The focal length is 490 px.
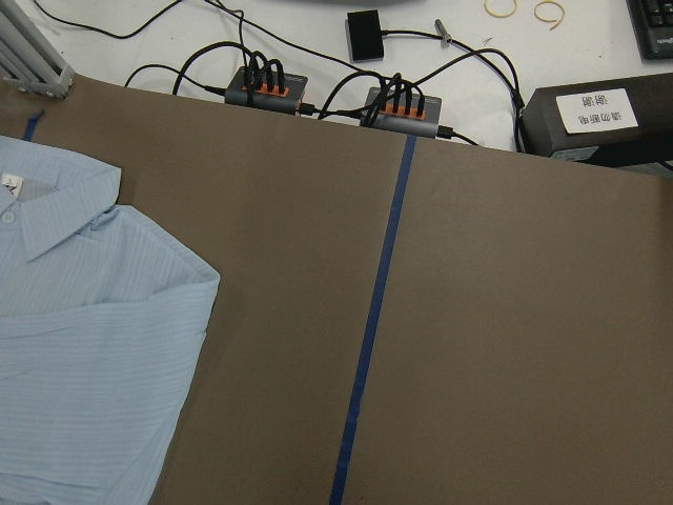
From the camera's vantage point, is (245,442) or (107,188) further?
(107,188)

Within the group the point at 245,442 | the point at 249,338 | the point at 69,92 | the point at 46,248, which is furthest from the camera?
the point at 69,92

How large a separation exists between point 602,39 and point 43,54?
67.6 cm

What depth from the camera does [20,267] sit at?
18.70 inches

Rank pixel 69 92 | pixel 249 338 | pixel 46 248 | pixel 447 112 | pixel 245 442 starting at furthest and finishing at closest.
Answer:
pixel 447 112
pixel 69 92
pixel 46 248
pixel 249 338
pixel 245 442

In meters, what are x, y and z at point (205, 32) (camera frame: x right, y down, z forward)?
(-0.185, -0.306, 0.680)

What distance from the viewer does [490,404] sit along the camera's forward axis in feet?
1.380

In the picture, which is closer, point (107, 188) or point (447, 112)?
point (107, 188)

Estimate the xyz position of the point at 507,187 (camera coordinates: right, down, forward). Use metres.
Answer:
(0.167, -0.062, 0.480)

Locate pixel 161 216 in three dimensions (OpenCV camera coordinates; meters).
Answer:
(-0.176, -0.035, 0.486)

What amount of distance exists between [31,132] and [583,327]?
58.9 centimetres

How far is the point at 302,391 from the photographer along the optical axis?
0.430 m

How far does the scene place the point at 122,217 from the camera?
486 millimetres

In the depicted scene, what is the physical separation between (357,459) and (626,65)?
60.0cm

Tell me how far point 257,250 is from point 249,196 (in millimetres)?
59

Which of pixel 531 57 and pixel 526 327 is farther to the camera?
pixel 531 57

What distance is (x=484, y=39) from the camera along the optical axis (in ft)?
2.164

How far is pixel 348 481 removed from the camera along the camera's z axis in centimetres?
40.7

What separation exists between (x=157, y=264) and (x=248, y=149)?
5.81 inches

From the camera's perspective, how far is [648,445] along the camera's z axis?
0.406 m

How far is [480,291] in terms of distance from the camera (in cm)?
45.1

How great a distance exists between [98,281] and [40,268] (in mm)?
61

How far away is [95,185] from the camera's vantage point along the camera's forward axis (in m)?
0.495
